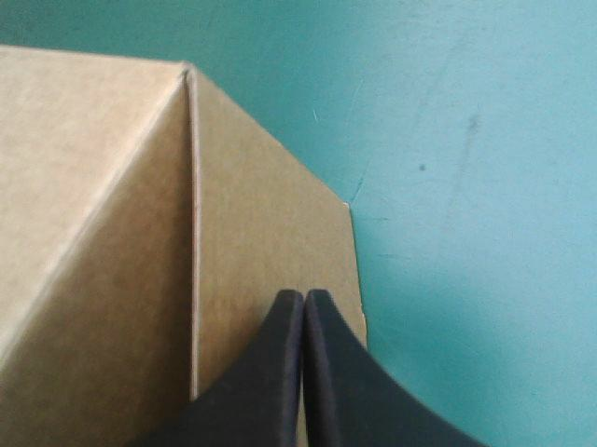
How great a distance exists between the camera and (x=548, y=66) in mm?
259

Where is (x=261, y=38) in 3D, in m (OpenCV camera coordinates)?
(-0.024, -0.111, 0.314)

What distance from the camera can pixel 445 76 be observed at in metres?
0.274

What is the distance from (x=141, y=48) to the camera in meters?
0.340

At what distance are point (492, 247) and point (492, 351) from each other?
5.4cm

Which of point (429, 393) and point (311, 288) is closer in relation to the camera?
point (311, 288)

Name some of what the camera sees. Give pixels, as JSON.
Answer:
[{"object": "brown board", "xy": [253, 234]}]

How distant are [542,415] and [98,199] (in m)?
0.238

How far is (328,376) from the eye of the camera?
7.9 centimetres

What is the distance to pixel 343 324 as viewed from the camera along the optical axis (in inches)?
3.90

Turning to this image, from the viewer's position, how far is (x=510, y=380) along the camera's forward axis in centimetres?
23.6

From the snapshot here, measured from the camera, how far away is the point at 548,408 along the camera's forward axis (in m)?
0.229

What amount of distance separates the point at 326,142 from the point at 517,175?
110mm

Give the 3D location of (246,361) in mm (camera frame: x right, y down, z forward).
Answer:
(-9, 29, 84)

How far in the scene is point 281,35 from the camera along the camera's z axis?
0.310 m

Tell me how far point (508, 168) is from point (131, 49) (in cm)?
27.2

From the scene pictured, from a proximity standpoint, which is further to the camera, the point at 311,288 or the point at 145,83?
the point at 311,288

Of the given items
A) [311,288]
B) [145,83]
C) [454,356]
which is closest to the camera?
[145,83]
